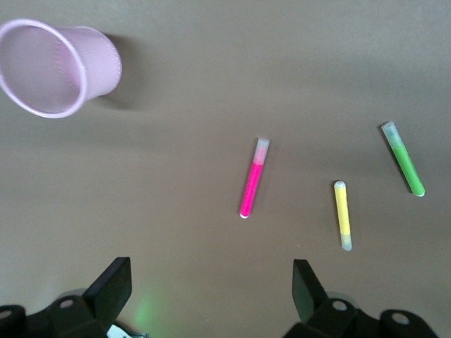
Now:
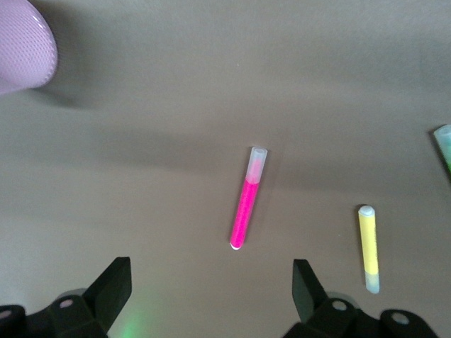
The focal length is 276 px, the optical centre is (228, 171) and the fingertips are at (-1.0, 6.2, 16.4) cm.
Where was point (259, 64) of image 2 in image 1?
[264, 80]
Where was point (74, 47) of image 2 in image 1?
[133, 66]
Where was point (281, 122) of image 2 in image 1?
[279, 120]
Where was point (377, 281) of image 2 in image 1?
[349, 240]
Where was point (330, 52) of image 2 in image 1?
[312, 72]
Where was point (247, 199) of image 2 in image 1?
[254, 178]
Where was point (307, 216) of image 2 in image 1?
[297, 190]
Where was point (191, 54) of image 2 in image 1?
[217, 72]
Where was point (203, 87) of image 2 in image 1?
[224, 95]
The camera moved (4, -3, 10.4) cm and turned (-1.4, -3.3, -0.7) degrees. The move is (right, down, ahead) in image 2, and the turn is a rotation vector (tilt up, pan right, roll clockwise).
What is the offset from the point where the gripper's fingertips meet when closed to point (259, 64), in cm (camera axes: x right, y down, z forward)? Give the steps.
Same point in image 1: (264, 80)
Lens distortion: small
Without the rotation = (264, 80) rotated by (1.4, 3.3, 0.7) degrees = (282, 72)
Shift in x = 282 - 259 = 23 px
Pixels from centre = 282 - 228 = 54 px
Depth = (focal length × move right - pixels from centre × move ahead) / shift = (276 × 4 - 54 × 10.4) / 23 = (1104 - 561.6) / 23 = 542.4 / 23 = 23.6 cm
Right of the camera = (x - centre x) × depth / focal length = (259 - 228) × 23.6 / 276 = 2.7 cm
Down from the camera = (y - centre y) × depth / focal length = (64 - 171) × 23.6 / 276 = -9.1 cm
From the fingertips = (right, down, depth) - fingertips = (2.7, -9.1, 23.6) - (-1.0, 6.2, 16.4) = (3.7, -15.3, 7.2) cm
Would closing now pinch that exact spot? no
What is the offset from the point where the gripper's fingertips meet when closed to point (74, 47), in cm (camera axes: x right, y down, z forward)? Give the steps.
Same point in image 1: (133, 66)
Lens distortion: small
Without the rotation = (133, 66) rotated by (1.4, 3.3, 0.7) degrees = (151, 59)
Shift in x = 151 - 74 = 77 px
Pixels from centre = 151 - 228 = -77 px
Depth = (focal length × move right - pixels from centre × move ahead) / shift = (276 × 4 - (-77) × 10.4) / 77 = (1104 - (-800.8)) / 77 = 1904.8 / 77 = 24.7 cm
Right of the camera ≈ -14.0 cm
Down from the camera ≈ -11.3 cm
From the fingertips = (right, down, depth) - fingertips = (-14.0, -11.3, 24.7) - (-1.0, 6.2, 16.4) = (-13.0, -17.5, 8.3) cm
Would closing now pinch that exact spot? no
